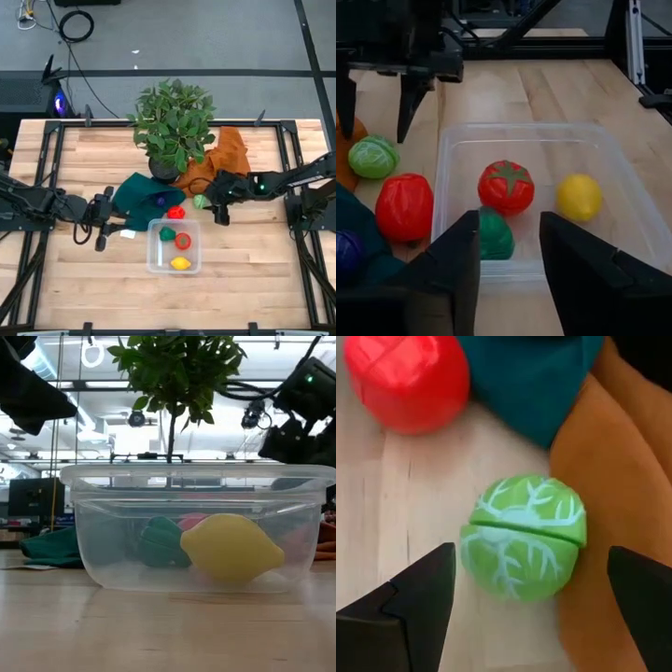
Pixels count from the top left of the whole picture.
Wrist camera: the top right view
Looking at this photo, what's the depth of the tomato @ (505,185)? 28.6 centimeters
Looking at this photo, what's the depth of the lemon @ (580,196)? 29.7 centimeters
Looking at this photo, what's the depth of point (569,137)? 37.9 centimeters
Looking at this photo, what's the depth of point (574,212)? 29.7 centimeters
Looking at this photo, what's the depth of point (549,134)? 38.3 centimeters
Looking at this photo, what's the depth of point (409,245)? 28.6 centimeters
